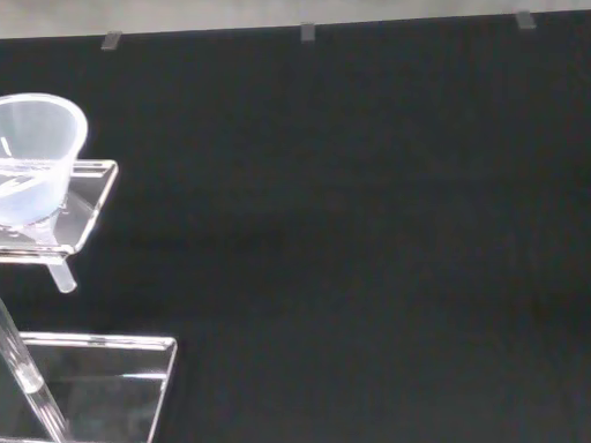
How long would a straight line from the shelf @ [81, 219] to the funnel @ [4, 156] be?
2.5 in
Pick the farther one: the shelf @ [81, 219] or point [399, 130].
Point [399, 130]
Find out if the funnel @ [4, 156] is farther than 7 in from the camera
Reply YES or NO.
YES
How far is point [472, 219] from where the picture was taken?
24.8 in
